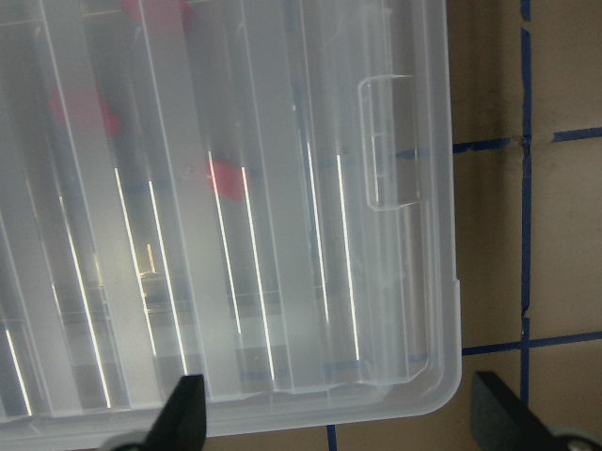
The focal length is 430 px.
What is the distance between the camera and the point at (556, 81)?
The point at (556, 81) sits about 45.1 centimeters away.

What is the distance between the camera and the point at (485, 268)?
The point at (485, 268) sits about 49.4 centimeters away.

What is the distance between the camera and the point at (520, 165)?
The point at (520, 165) sits about 46.9 centimeters away.

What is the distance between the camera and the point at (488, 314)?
The point at (488, 314) sits about 50.6 centimeters away.

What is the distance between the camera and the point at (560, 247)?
The point at (560, 247) sits about 49.0 centimeters away.

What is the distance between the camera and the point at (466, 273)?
The point at (466, 273) sits about 49.6 centimeters away.

